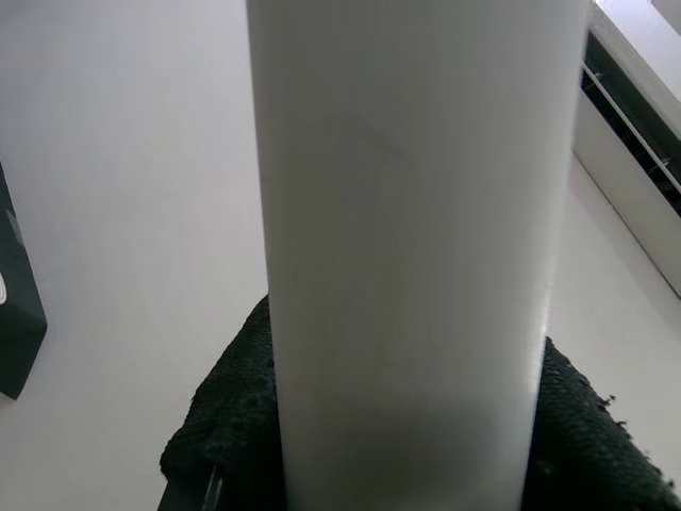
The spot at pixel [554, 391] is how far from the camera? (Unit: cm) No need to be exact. 6
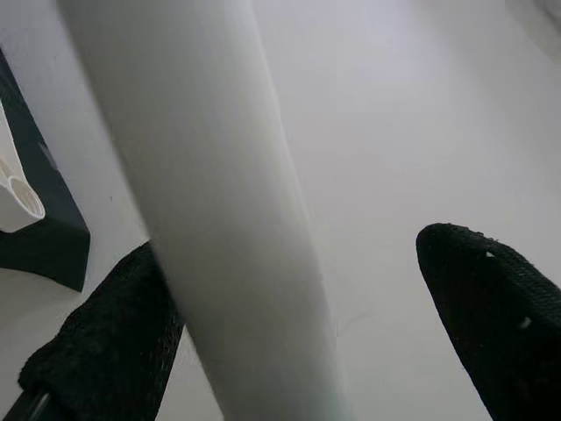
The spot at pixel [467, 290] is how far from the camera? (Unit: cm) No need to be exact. 8
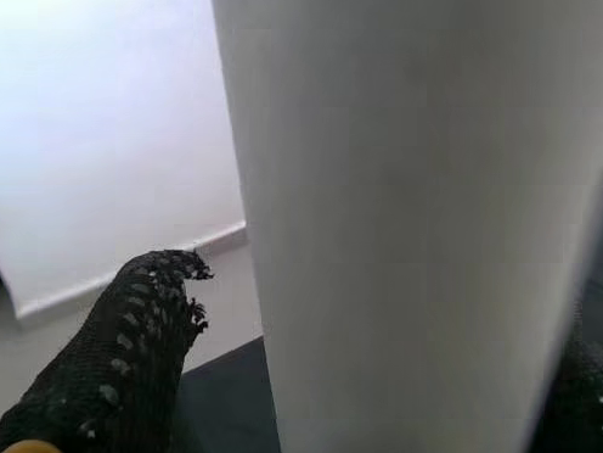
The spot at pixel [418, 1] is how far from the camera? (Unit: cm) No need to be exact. 4
